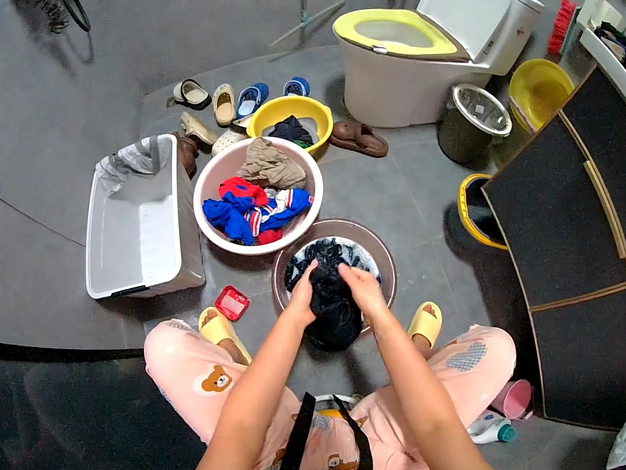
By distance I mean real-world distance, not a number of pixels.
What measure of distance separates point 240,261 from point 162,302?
0.294 meters

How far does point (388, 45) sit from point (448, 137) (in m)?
0.466

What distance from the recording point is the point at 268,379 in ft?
1.212

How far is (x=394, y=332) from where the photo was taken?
394 millimetres

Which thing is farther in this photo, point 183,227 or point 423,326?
point 183,227

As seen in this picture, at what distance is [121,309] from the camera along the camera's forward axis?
2.044 feet

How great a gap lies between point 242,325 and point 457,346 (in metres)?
0.601

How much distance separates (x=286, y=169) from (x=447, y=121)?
663mm

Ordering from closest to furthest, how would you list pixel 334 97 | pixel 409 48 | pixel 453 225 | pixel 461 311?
pixel 409 48, pixel 461 311, pixel 453 225, pixel 334 97

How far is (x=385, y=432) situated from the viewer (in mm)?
386

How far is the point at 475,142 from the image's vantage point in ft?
2.709

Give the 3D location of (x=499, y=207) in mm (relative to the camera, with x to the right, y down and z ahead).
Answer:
(530, -78, 624)

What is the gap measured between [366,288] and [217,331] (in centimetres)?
48.4

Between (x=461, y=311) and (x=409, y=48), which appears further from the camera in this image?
(x=461, y=311)

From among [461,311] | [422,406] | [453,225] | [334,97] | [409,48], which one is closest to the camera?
[422,406]

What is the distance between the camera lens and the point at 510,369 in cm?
29.6

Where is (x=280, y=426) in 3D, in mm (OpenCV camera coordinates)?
(-58, 352, 397)

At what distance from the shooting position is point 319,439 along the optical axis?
0.383m

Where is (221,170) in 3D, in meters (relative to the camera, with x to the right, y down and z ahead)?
(-0.291, -0.204, 0.801)

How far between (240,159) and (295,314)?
1.849 ft

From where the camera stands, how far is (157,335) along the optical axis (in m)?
0.330

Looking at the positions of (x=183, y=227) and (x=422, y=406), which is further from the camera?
(x=183, y=227)

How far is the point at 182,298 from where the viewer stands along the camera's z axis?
2.475 feet
